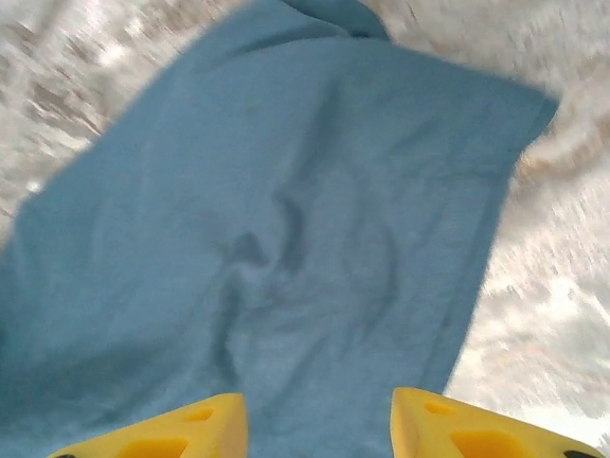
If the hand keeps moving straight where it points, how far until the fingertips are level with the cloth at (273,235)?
around 16.8 centimetres
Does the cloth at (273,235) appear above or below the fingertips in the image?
above
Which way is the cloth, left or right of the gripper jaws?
left
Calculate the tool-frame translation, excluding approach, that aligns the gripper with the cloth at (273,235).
left: 2.5 centimetres and down: 2.7 centimetres
